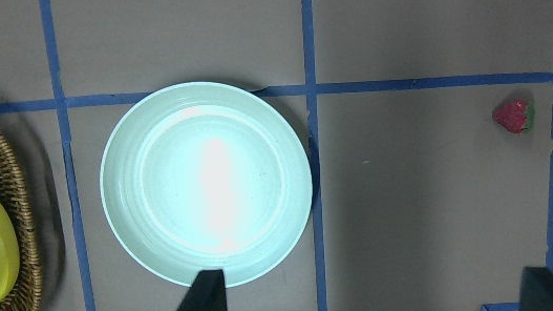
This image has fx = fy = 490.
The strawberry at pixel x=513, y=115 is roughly 36 millimetres across.
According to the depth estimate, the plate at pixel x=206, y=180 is 477 millimetres from the camera.
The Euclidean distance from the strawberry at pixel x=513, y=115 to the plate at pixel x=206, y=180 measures 297 millimetres.
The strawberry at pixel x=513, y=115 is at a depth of 452 millimetres.
